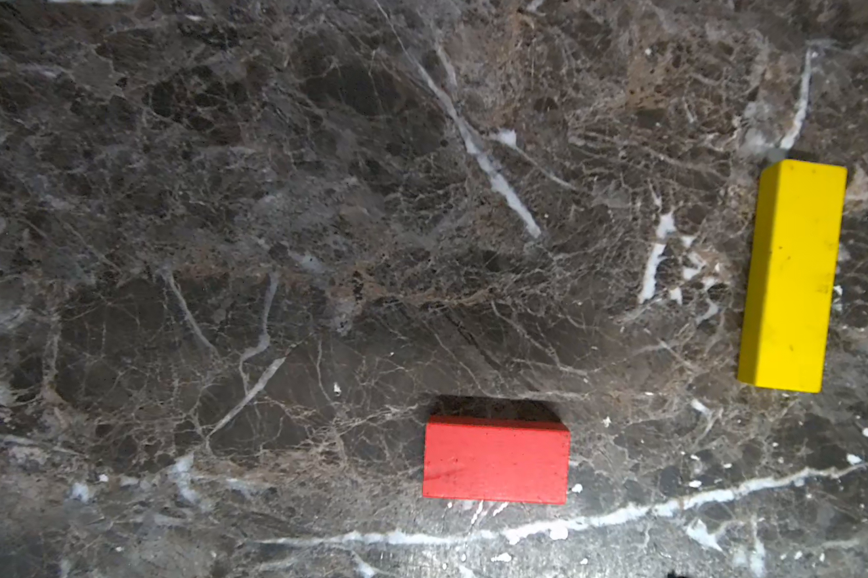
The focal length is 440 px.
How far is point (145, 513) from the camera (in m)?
0.188
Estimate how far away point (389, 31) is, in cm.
18.5
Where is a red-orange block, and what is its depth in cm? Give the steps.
Location: (496, 459)
Edge pixels: (424, 456), (568, 466)
Apparent span = sqrt((568 - 424)**2 + (466 - 456)**2) = 144 px
True span ~ 5.9 cm
Depth = focal length * true span / apparent span = 440 * 5.9 / 144 = 18.0 cm
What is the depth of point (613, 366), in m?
0.195
